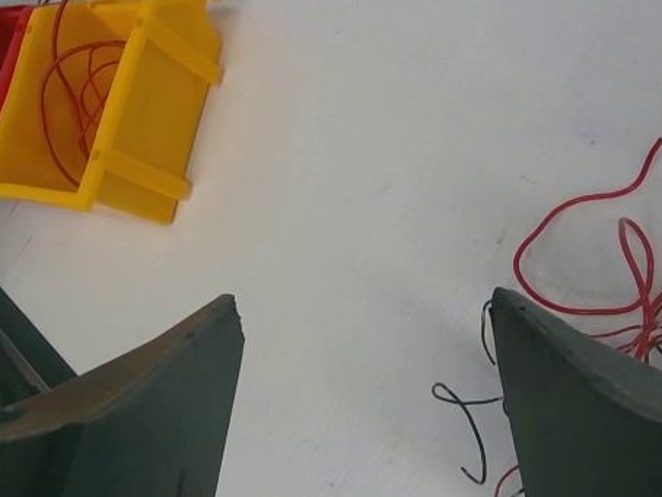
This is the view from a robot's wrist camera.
- depth of the spot at (152,220)
- about 40.2 cm
- depth of the spot at (166,344)
- about 11.0 cm
- depth of the spot at (444,302)
- about 31.3 cm
- depth of the spot at (196,222)
- about 40.5 cm
- depth of the spot at (462,44)
- about 34.1 cm
